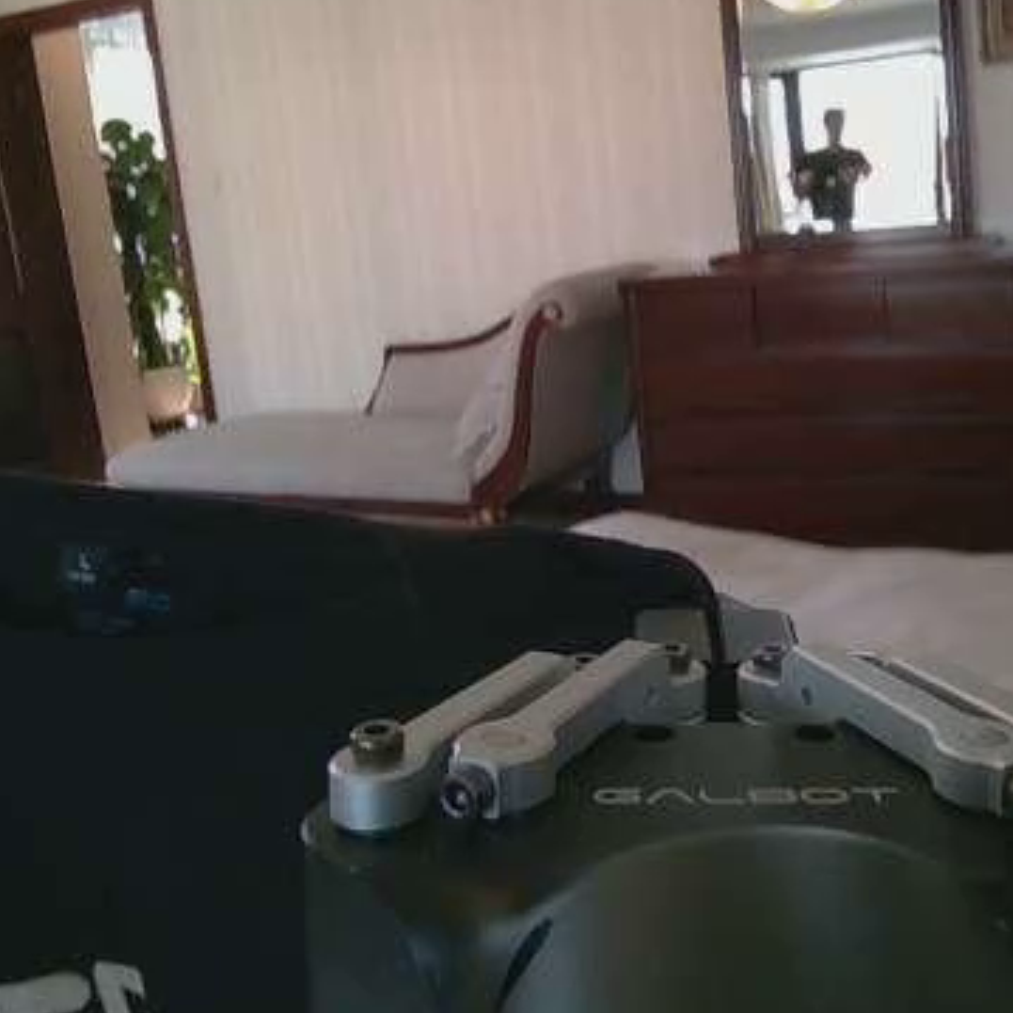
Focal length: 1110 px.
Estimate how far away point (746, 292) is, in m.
2.99
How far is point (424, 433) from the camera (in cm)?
352.6
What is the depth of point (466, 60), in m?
3.70
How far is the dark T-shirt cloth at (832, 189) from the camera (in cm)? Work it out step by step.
Real size ≈ 20.7 cm
Edges: (832, 148), (832, 218)
Apparent size = 218 − 148 = 70 px
Depth = focal length × real size ÷ apparent size = 1110 × 20.7 ÷ 70 = 328.2 cm
